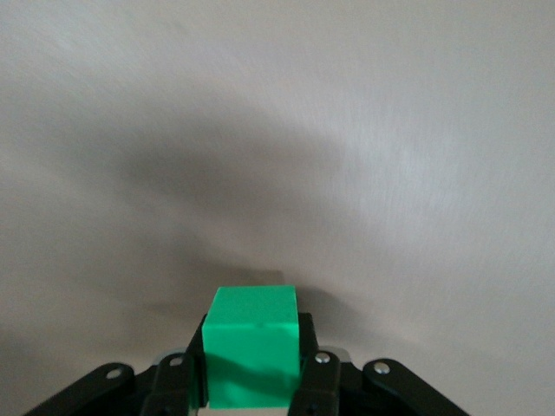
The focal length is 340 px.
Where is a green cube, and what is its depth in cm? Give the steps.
Location: (251, 322)
Edge pixels: (203, 348), (299, 345)
Span in pixels = √((299 - 203)² + (348 - 345)²) = 96 px
True span ≈ 3.4 cm
Distance from the camera = focal length × true span / span in pixels = 340 × 3.4 / 96 = 12.0 cm
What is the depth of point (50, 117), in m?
0.158
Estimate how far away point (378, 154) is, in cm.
15.4
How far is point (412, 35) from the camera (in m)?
0.146
